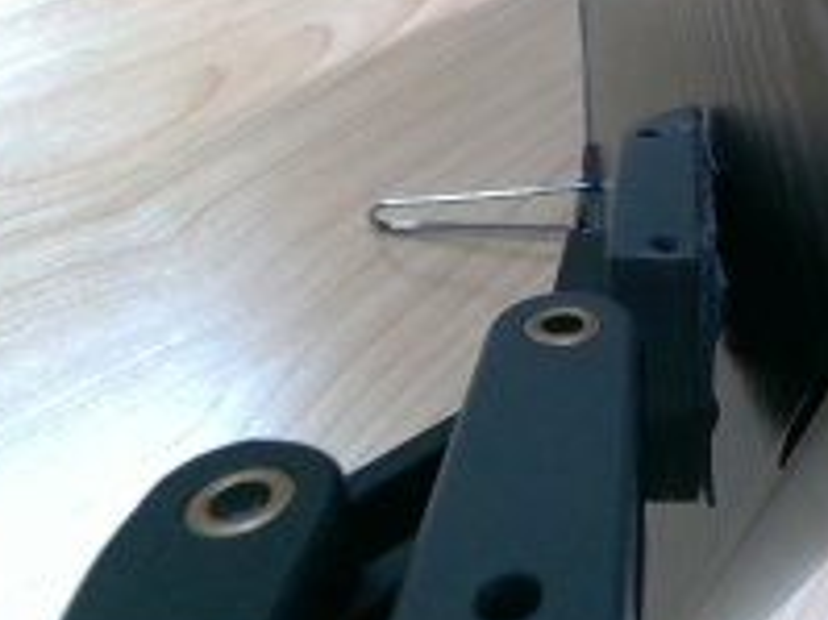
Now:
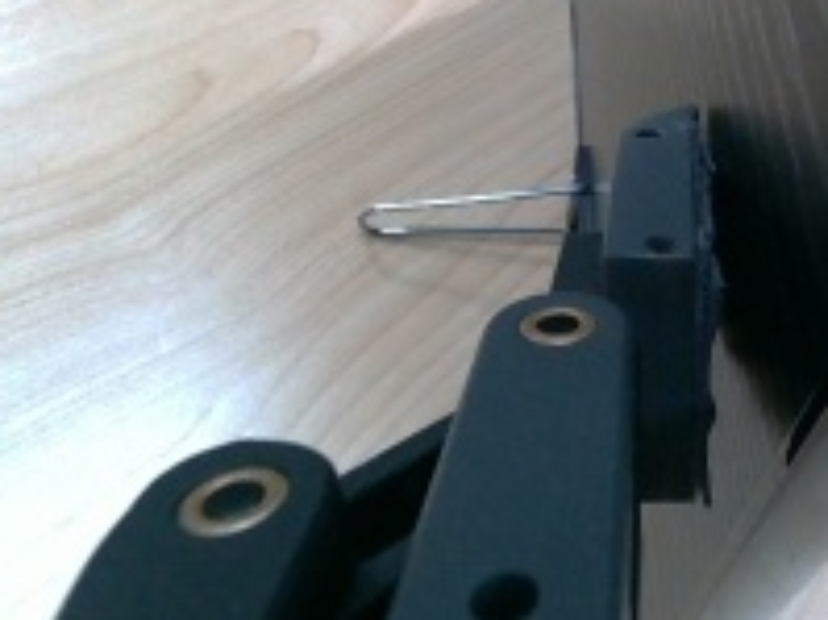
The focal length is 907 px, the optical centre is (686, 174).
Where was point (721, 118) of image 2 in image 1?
[723, 119]
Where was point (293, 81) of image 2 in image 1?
[305, 76]
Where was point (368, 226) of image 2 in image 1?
[377, 221]
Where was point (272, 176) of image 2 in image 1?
[284, 171]
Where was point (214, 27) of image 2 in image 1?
[228, 22]
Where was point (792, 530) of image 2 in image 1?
[780, 526]
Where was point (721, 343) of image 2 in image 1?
[724, 343]
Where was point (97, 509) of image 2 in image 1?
[110, 496]
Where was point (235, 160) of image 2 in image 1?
[247, 154]
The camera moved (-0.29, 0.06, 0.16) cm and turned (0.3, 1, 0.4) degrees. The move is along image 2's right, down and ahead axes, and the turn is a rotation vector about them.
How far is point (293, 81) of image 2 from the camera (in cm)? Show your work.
Same point in image 1: (305, 76)
Lens distortion: small
Without the rotation = (305, 76) rotated by (-0.3, -1, -0.4) degrees = (286, 83)
Shift in x = 286 - 293 = -7 px, too small to triangulate
Depth by eye ≈ 30.8 cm
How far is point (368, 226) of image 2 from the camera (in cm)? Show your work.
Same point in image 1: (377, 221)
Lens distortion: small
Without the rotation = (377, 221) rotated by (-0.3, -1, -0.4) degrees = (359, 228)
Shift in x = 359 - 368 = -9 px, too small to triangulate
Depth by eye ≈ 28.8 cm
